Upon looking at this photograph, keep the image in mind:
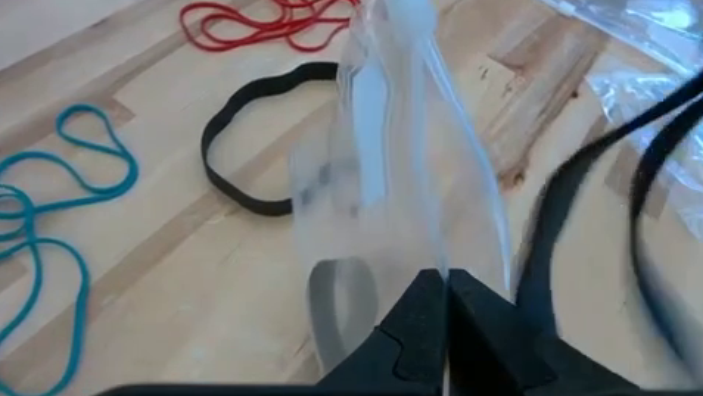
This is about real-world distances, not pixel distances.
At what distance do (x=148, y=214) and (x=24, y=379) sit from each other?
0.311ft

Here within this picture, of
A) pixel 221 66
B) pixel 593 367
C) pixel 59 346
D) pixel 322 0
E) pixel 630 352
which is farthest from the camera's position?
pixel 322 0

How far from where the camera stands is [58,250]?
0.837ft

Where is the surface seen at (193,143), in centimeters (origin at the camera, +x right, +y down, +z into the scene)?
(-9.7, -3.3, 30.2)

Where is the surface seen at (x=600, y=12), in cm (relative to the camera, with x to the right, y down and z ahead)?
(23.1, -17.2, 42.8)

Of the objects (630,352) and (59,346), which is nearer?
(59,346)

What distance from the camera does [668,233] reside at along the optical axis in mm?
302

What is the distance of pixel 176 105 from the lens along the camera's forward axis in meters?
0.317

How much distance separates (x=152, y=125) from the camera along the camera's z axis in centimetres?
30.6

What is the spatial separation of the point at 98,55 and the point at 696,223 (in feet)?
1.389

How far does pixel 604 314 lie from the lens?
26.5 centimetres

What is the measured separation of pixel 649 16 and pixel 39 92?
50.2 centimetres

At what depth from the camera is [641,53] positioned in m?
0.402

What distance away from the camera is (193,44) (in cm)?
34.9

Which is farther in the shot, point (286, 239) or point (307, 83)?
point (307, 83)

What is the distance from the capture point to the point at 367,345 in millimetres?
67

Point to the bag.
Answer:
[403,128]

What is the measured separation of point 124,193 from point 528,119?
0.272m
